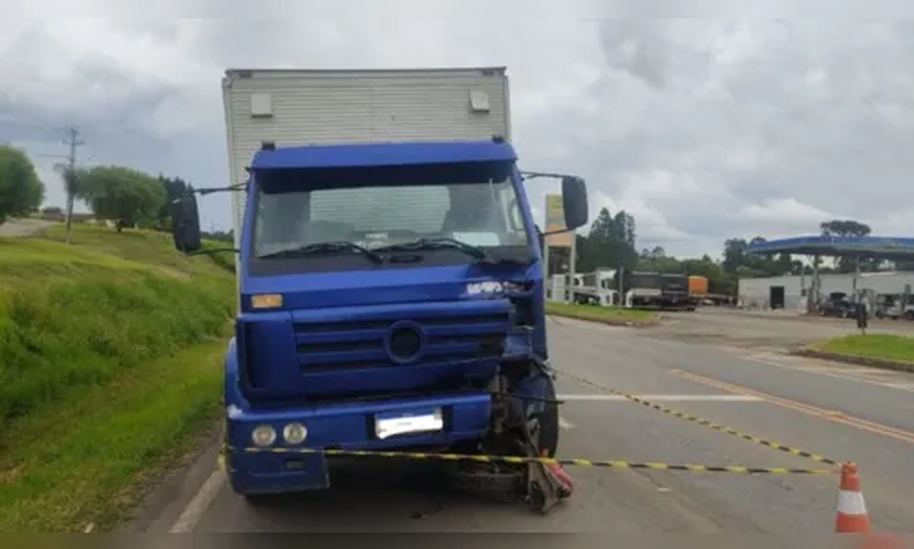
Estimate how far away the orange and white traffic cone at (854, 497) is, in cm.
472.7
